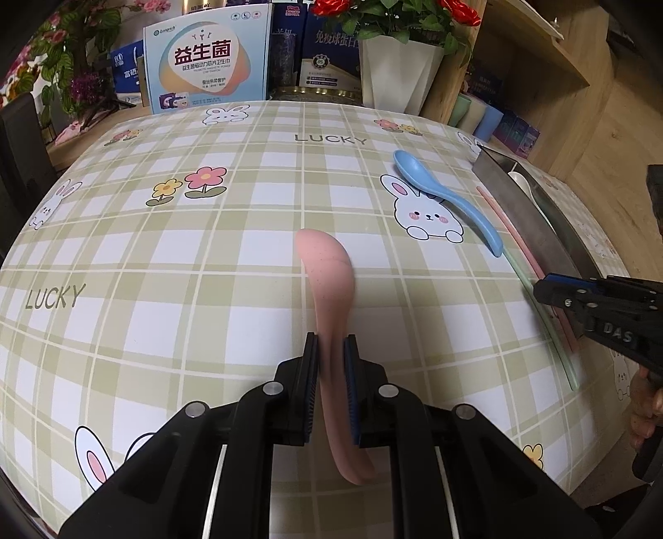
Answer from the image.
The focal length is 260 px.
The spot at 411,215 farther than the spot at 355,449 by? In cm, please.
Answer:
10.9
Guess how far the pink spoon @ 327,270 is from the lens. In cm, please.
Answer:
15.4
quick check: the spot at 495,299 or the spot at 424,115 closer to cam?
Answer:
spot at 495,299
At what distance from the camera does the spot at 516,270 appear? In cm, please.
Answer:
19.3
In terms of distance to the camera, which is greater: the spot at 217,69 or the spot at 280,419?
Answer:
spot at 217,69
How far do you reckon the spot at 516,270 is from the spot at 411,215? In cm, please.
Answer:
11.5
